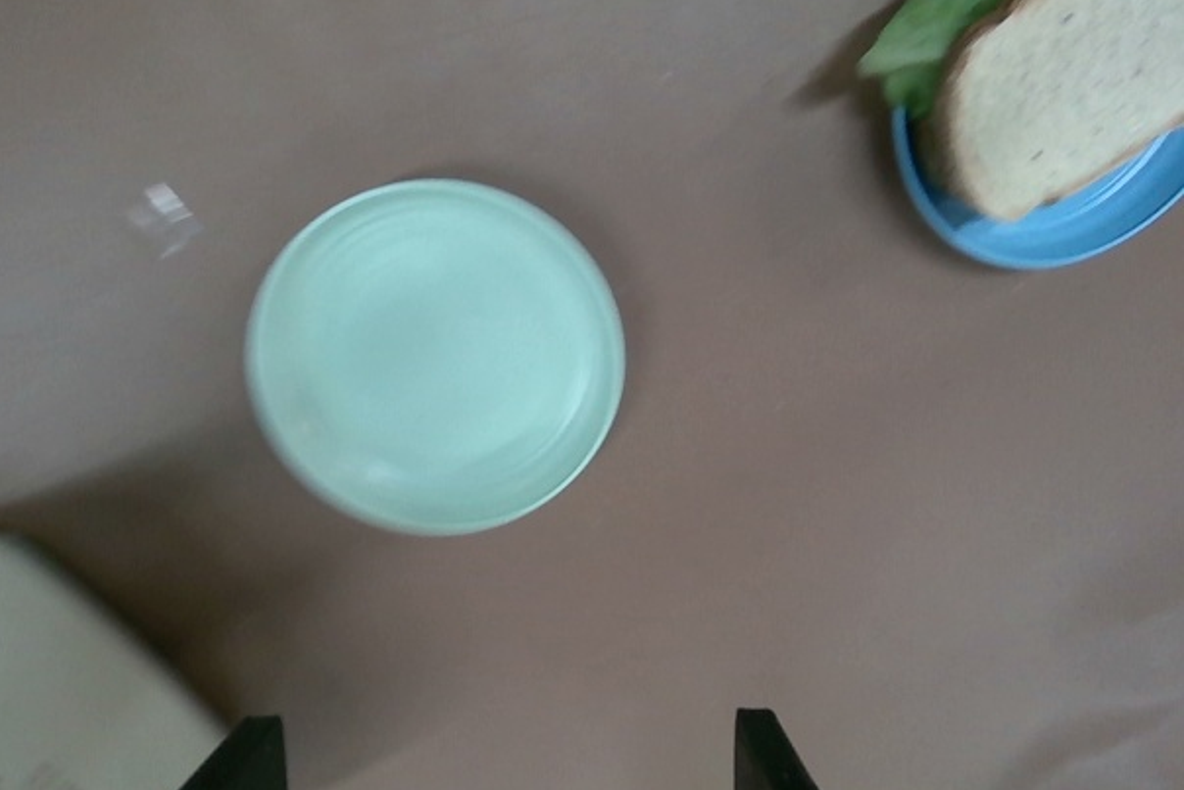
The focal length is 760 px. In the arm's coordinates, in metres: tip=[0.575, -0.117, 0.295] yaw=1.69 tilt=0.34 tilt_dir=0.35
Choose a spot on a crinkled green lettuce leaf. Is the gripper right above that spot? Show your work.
Crinkled green lettuce leaf: at (906, 55)
Spot straight below the gripper: (501, 341)
Error right in the picture: about 0.195 m
Error up in the picture: about 0.142 m
Picture right, in the arm's axes = (cos(yaw), sin(yaw)) = (cos(1.69), sin(1.69)) = (-0.119, 0.993)
Picture up, in the arm's axes = (-sin(yaw), cos(yaw)) = (-0.993, -0.119)
Move = error right * picture right + error up * picture up = 0.195 * (-0.119, 0.993) + 0.142 * (-0.993, -0.119) = (-0.164, 0.177) m
Target = tip + move = (0.575, -0.117) + (-0.164, 0.177) = (0.411, 0.060) m
Distance to move = sqrt((-0.164)^2 + 0.177^2) = 0.241 m
Lined up (within 0.02 m)? 0.241 >= 0.02, so no
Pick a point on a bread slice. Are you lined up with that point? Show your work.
Bread slice: at (1059, 85)
Spot straight below the gripper: (501, 341)
Error right in the picture: about 0.268 m
Error up in the picture: about 0.128 m
Picture right, in the arm's axes = (cos(yaw), sin(yaw)) = (cos(1.69), sin(1.69)) = (-0.119, 0.993)
Picture up, in the arm's axes = (-sin(yaw), cos(yaw)) = (-0.993, -0.119)
Move = error right * picture right + error up * picture up = 0.268 * (-0.119, 0.993) + 0.128 * (-0.993, -0.119) = (-0.159, 0.251) m
Target = tip + move = (0.575, -0.117) + (-0.159, 0.251) = (0.416, 0.134) m
Distance to move = sqrt((-0.159)^2 + 0.251^2) = 0.297 m
Lined up (within 0.02 m)? 0.297 >= 0.02, so no
